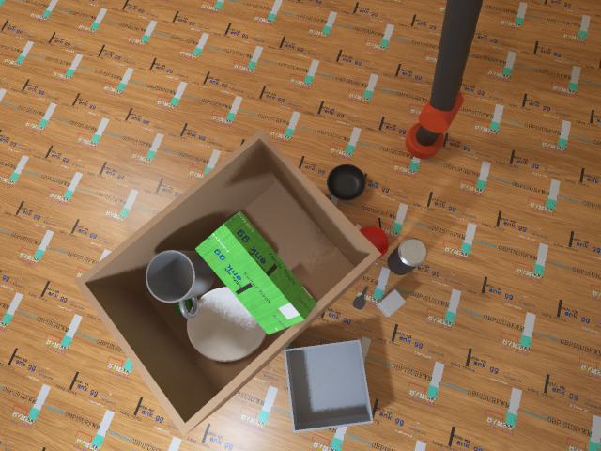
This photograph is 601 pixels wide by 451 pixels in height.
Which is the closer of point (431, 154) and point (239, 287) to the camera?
point (239, 287)

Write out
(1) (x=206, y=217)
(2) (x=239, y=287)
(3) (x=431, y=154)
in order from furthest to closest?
1. (3) (x=431, y=154)
2. (1) (x=206, y=217)
3. (2) (x=239, y=287)

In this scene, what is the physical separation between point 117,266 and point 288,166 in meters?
0.340

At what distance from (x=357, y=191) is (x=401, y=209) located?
10.5 cm

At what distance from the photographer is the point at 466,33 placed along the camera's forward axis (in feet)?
1.799

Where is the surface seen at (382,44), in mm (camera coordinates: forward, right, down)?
(963, 205, -451)

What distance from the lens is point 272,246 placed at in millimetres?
847

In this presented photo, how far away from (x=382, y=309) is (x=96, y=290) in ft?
1.715

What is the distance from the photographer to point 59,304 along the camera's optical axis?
0.846 meters

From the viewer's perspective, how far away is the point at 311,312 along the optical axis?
594 millimetres

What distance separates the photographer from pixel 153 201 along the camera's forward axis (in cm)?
89.4

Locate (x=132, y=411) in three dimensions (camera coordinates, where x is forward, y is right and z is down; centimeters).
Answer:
(78.1, -33.9, 37.6)

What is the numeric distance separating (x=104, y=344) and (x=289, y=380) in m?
0.407

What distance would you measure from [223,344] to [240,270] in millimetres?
283

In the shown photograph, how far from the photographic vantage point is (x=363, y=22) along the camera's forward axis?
3.225 ft

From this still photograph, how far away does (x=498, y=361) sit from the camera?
0.763 m

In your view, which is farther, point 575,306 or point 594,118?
point 594,118

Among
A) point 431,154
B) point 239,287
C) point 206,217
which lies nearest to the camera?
point 239,287

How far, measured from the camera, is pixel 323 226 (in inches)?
30.84

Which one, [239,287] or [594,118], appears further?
[594,118]

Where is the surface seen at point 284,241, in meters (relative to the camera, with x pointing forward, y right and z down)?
(0.848, -0.036, 0.036)

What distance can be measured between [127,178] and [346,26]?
2.177 ft

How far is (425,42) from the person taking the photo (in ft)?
3.139
